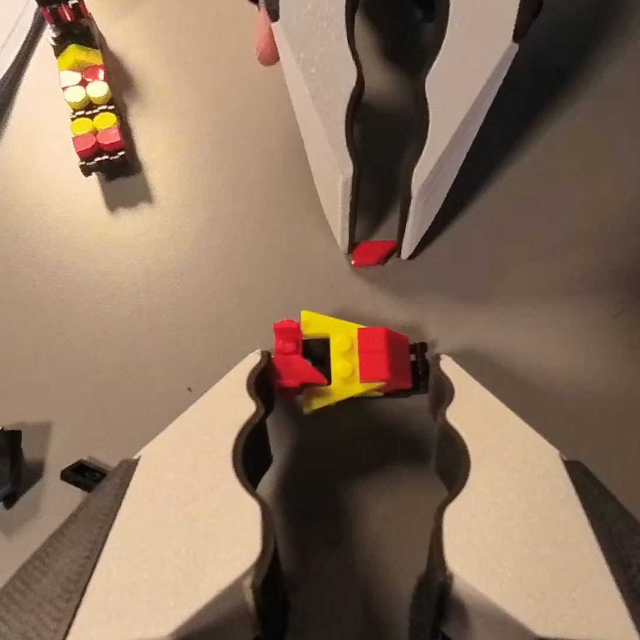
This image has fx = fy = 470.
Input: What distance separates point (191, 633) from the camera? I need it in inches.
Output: 2.3 inches
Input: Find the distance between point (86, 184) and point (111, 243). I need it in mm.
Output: 27 millimetres
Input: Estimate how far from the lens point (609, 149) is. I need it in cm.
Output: 18.9 centimetres
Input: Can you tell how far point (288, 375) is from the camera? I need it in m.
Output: 0.132 metres
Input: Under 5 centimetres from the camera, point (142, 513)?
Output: No
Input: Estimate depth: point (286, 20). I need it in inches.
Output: 5.8 inches
